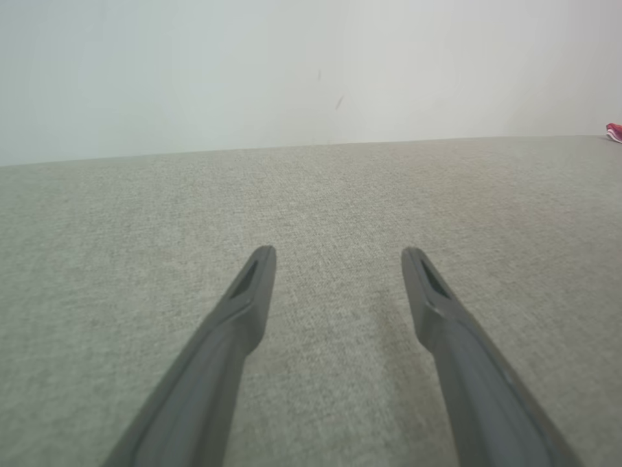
Weighing the spot at pixel [591, 401] against the plain pale wall at [236, 78] for camera distance, the nearer is the spot at pixel [591, 401].
Weighing the spot at pixel [33, 48] against the spot at pixel [258, 208] for camera distance, the nearer is the spot at pixel [258, 208].
Weighing the spot at pixel [137, 394] against the spot at pixel [376, 86] for camera distance, the nearer is the spot at pixel [137, 394].
Weighing the spot at pixel [366, 363] against the spot at pixel [479, 98] for camera distance, the nearer is the spot at pixel [366, 363].
